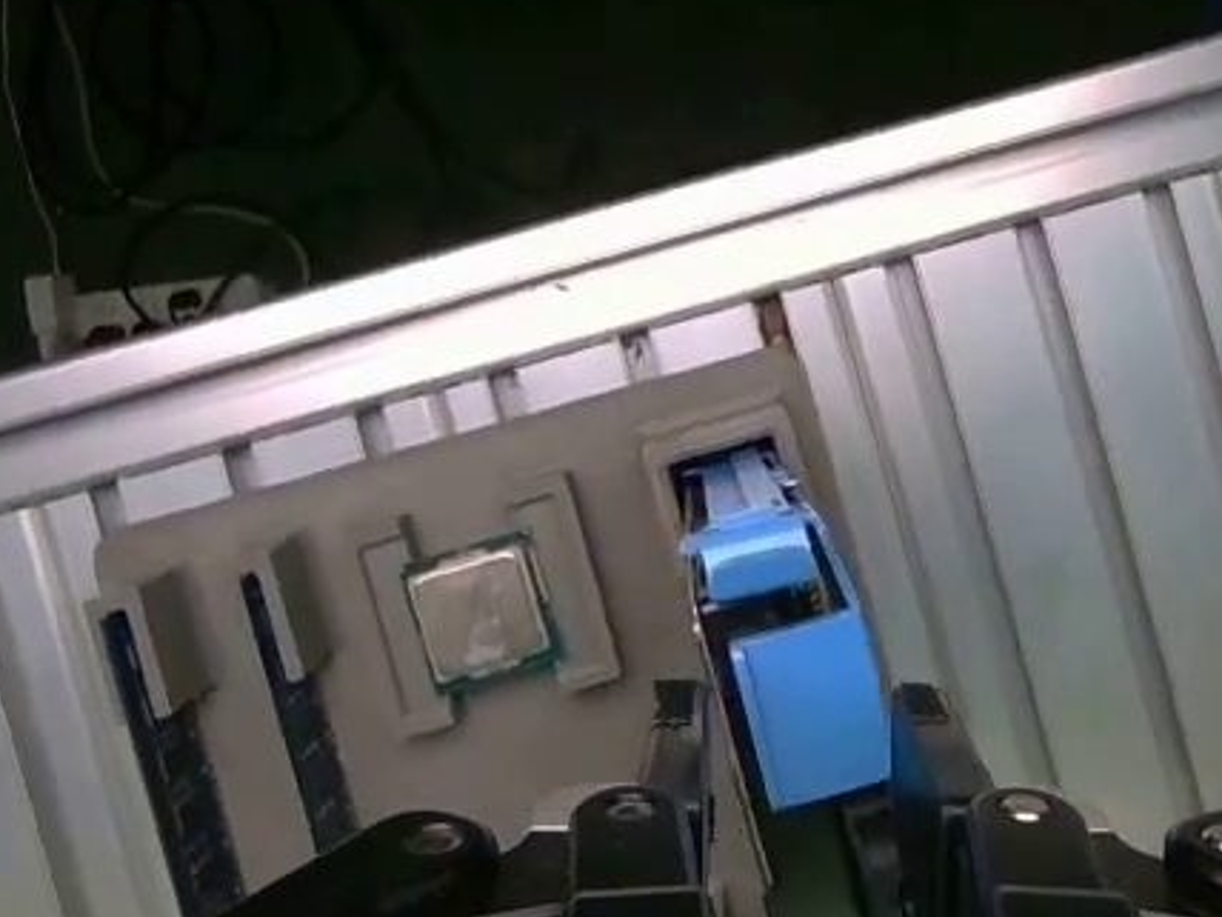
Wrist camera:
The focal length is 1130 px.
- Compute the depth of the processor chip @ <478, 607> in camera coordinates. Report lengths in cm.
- 30.5 centimetres
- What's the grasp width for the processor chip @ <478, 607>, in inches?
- 1.3 inches
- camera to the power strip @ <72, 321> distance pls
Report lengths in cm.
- 113.2 centimetres
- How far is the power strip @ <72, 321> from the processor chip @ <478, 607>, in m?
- 1.026 metres
